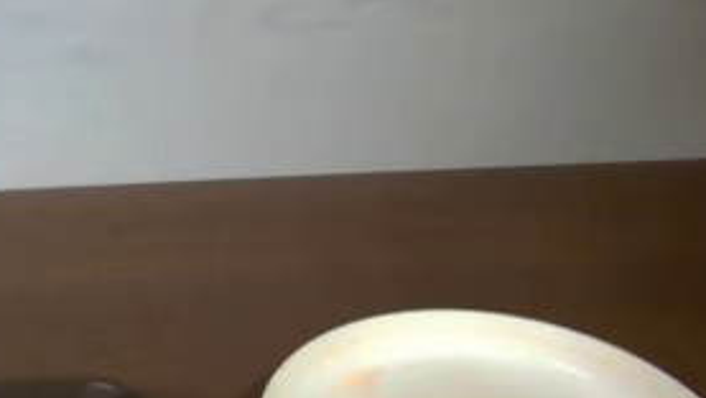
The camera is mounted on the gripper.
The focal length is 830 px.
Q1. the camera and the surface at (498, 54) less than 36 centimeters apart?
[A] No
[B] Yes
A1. [A]

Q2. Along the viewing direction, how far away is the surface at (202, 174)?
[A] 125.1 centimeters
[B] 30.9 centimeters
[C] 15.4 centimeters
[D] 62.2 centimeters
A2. [D]

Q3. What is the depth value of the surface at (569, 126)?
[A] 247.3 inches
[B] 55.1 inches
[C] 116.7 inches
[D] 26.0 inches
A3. [D]

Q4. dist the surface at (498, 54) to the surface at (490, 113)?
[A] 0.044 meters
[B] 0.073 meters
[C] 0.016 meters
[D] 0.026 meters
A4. [A]

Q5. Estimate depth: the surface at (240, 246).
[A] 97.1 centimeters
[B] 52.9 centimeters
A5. [B]

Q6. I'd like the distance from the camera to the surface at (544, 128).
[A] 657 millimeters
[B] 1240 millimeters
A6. [A]

